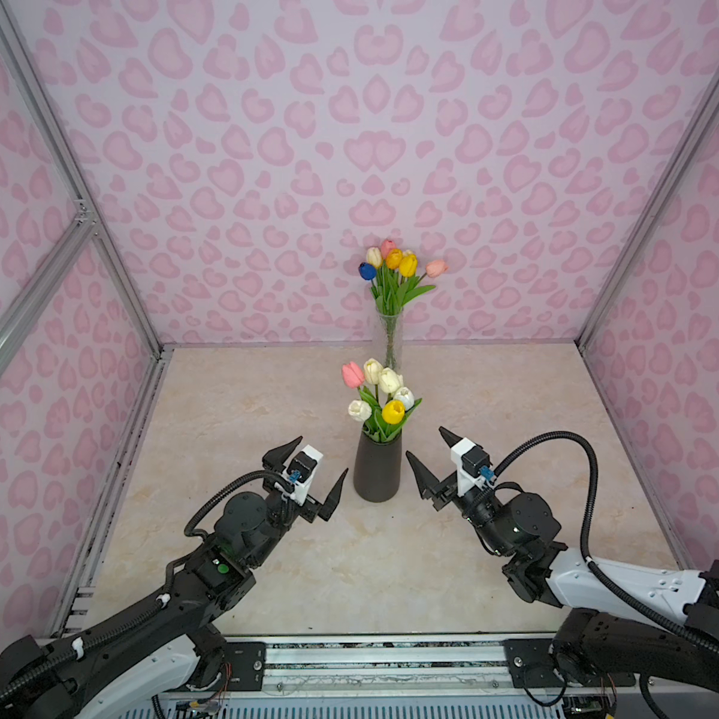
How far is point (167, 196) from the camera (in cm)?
94.0
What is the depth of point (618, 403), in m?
1.144
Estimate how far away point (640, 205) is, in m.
0.970
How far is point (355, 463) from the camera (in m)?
0.898
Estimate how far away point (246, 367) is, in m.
1.184
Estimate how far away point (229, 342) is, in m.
1.257
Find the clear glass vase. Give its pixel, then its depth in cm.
(390, 320), 103.8 cm
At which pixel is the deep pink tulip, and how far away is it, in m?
(353, 375), 0.761 m
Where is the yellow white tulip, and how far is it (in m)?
(374, 256), 0.964 m
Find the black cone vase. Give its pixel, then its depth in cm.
(377, 473), 92.5 cm
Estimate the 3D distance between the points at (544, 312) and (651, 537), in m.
0.590
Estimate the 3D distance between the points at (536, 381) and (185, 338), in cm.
95.1
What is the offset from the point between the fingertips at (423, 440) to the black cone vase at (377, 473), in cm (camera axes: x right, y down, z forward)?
-6.6, 9.1, 17.8
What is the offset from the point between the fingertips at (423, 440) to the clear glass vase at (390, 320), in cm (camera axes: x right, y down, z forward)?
-2.8, -24.1, 29.1
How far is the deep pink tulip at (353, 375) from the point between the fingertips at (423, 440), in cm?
16.0
